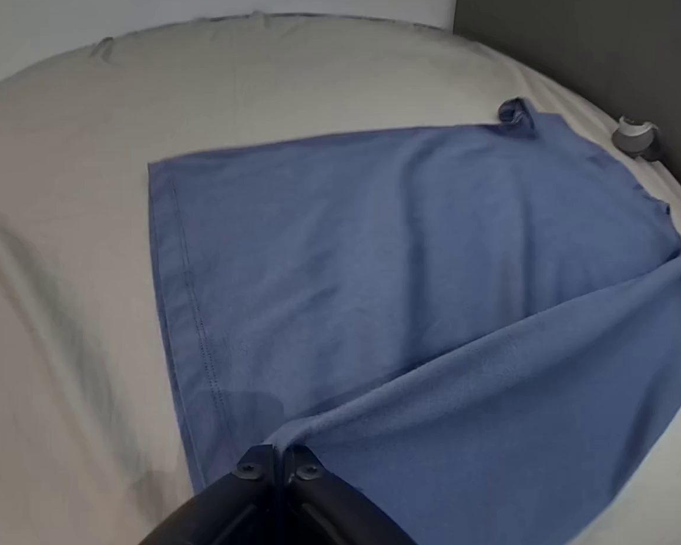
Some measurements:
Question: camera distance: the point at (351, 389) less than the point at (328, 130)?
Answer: yes

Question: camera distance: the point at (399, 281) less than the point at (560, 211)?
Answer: yes

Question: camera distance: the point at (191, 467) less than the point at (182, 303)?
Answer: yes

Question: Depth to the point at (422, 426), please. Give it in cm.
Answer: The point at (422, 426) sits 15.7 centimetres from the camera.

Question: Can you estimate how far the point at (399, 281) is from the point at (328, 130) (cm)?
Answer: The Euclidean distance from the point at (328, 130) to the point at (399, 281) measures 20.6 centimetres.

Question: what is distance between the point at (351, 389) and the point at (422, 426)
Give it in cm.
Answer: The direct distance between the point at (351, 389) and the point at (422, 426) works out to 4.2 centimetres.

